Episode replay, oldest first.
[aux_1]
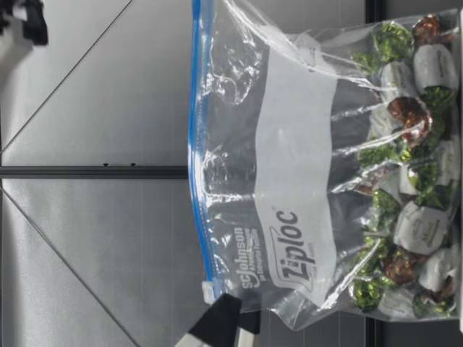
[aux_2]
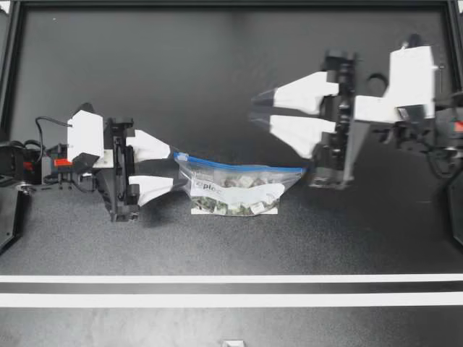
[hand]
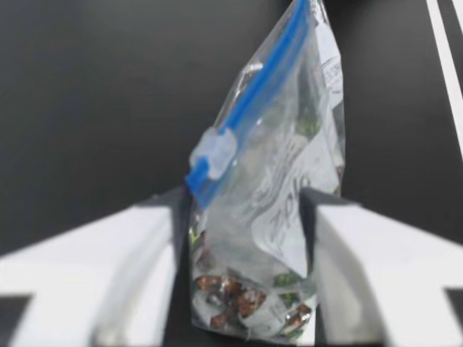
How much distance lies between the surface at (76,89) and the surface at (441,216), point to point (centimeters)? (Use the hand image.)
27.8
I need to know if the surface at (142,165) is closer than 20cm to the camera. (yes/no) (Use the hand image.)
No
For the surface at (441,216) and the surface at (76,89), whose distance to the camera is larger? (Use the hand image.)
surface at (76,89)
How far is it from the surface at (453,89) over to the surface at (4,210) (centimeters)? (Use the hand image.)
35.3
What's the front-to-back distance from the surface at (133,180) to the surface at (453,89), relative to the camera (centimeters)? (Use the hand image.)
7.8
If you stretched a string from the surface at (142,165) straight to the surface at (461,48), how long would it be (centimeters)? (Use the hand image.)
30.7
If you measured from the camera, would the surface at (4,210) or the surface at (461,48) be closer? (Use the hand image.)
surface at (4,210)
